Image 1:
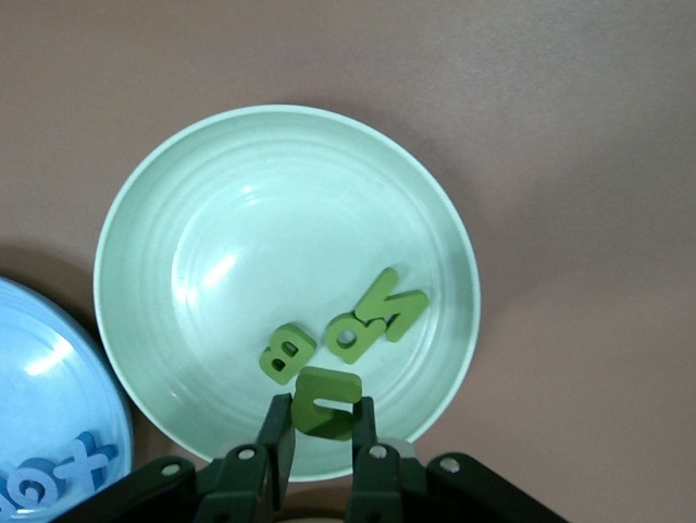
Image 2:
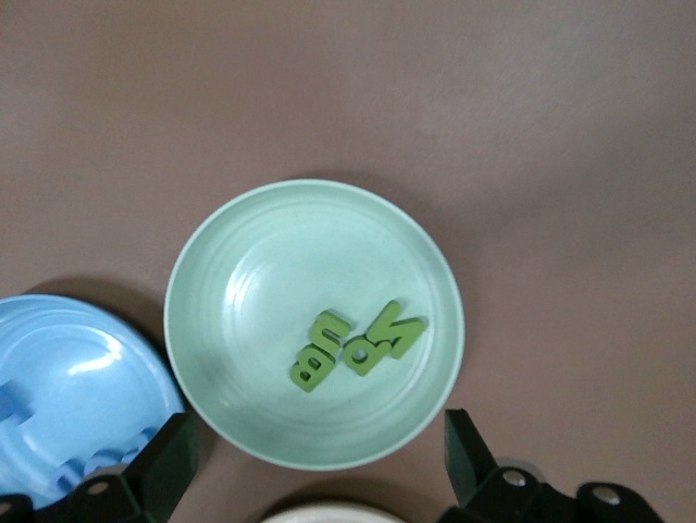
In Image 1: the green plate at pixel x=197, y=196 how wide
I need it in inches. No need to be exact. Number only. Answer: 8
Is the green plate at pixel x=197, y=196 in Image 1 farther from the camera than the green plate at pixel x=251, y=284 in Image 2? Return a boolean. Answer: false
